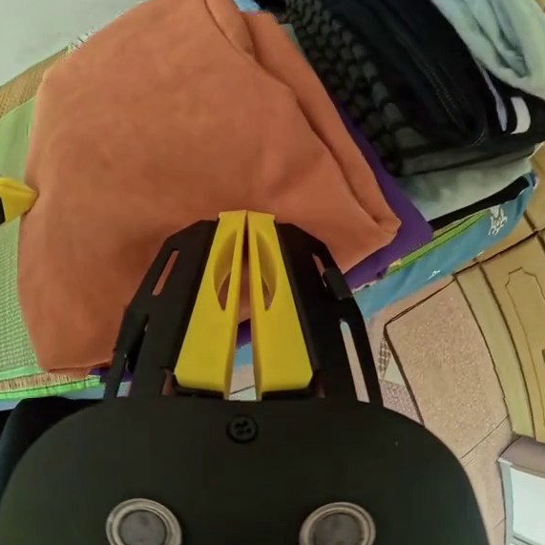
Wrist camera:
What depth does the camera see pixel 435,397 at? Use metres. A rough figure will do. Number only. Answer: 1.00
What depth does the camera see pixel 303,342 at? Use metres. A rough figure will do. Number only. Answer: 0.07
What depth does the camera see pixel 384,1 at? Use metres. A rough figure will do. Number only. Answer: 0.16
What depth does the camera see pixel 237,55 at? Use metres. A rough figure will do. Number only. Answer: 0.19
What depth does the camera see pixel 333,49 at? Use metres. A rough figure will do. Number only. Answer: 0.25
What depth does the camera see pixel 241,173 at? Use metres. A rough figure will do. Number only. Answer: 0.19
